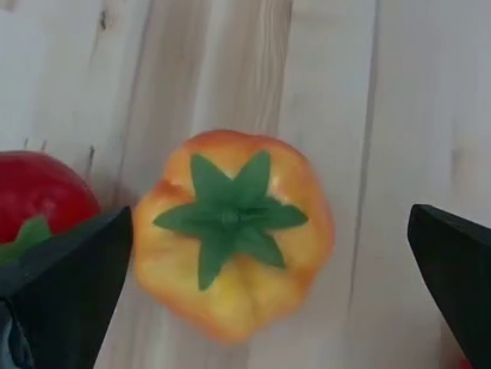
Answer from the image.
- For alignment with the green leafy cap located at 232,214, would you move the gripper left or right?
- Left.
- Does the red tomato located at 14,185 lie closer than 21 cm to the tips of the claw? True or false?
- true
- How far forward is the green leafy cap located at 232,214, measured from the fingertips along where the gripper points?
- Roughly 0.016 m ahead of the tips.
